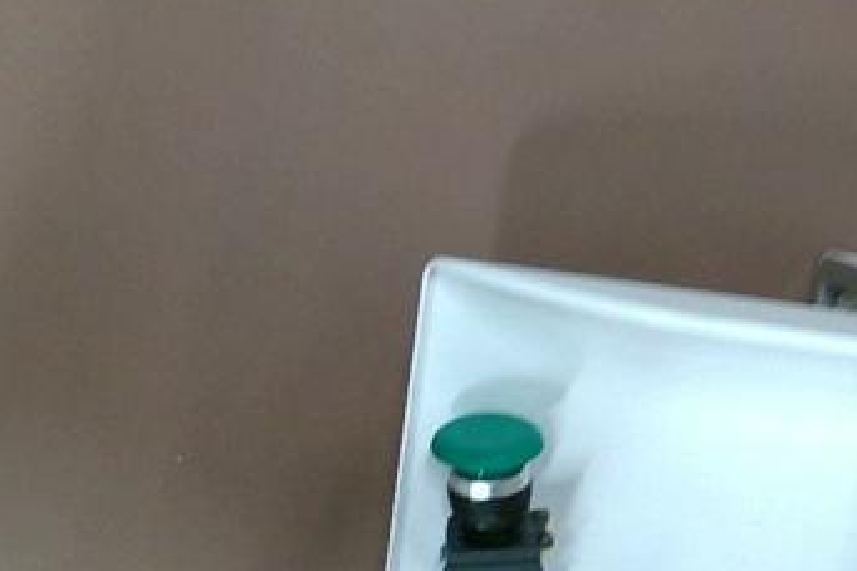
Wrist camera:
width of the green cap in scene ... 36 mm
